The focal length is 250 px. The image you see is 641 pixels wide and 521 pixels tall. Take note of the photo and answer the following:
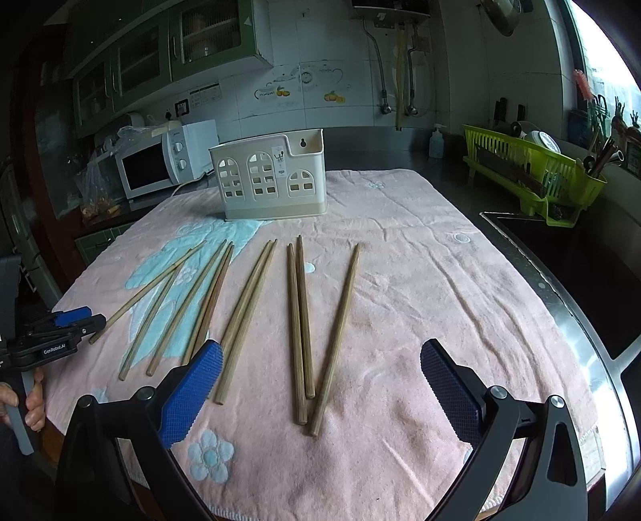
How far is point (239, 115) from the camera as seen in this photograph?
994mm

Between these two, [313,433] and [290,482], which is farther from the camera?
[313,433]

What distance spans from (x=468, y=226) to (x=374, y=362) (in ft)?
0.976

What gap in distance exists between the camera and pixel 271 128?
1045mm

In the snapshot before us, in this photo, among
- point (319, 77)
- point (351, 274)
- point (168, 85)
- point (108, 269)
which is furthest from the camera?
point (319, 77)

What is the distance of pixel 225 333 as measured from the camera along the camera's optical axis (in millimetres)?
219

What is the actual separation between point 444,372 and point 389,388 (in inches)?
3.57

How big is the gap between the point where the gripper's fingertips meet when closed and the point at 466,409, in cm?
8.3

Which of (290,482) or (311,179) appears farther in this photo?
(311,179)

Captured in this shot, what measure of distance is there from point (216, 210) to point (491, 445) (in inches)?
22.37

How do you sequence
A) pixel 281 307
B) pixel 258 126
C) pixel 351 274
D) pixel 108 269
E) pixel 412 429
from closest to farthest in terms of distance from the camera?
pixel 412 429, pixel 281 307, pixel 351 274, pixel 108 269, pixel 258 126

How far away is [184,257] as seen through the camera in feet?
1.092

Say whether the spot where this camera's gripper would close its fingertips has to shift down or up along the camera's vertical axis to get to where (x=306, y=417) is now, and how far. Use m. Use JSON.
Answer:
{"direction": "down", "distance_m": 0.063}

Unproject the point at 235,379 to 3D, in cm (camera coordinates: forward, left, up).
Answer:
(18.0, 6.8, -8.6)

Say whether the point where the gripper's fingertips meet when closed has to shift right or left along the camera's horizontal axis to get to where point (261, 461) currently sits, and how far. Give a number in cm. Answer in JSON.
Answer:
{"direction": "left", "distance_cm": 4.0}

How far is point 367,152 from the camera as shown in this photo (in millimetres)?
1041

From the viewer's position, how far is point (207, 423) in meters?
0.147

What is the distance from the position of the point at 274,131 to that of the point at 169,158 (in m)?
0.527

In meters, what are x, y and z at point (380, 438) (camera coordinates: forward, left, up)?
(0.133, -0.040, -0.109)

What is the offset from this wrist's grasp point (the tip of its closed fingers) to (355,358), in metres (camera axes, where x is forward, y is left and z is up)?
(0.060, -0.027, -0.032)

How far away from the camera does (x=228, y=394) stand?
168 mm

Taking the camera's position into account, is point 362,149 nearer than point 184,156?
No

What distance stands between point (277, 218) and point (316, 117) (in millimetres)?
886

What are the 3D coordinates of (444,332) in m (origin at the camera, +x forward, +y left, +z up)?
(0.196, -0.112, -0.053)

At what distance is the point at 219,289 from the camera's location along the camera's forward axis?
27.1 centimetres

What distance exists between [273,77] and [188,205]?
0.823 meters

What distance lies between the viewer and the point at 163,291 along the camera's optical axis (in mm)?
277
